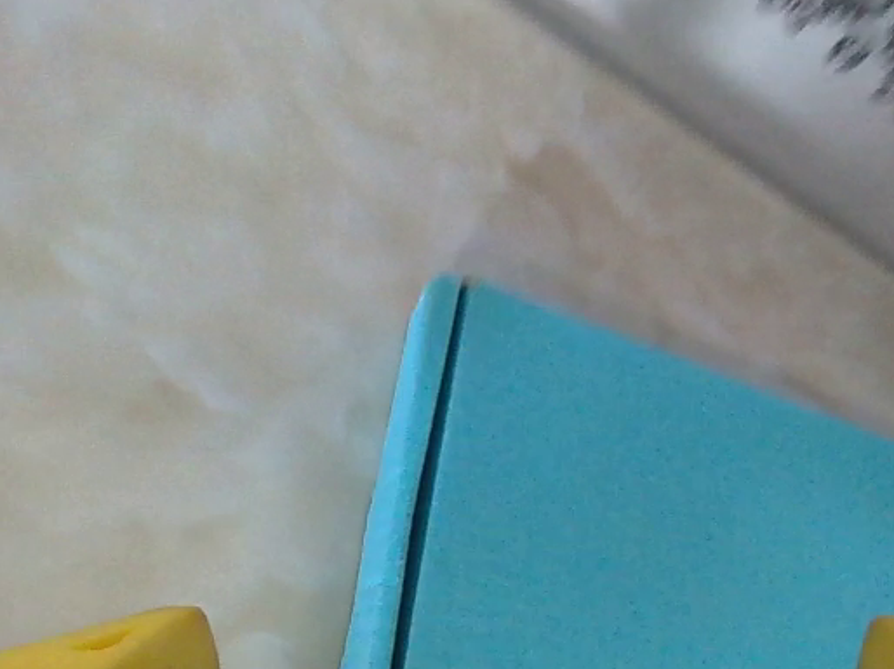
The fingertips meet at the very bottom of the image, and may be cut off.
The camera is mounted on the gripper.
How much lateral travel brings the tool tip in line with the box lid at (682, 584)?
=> Right 3.2 cm
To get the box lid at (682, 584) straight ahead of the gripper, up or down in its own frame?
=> Down
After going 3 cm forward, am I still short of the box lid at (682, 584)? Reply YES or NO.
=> YES
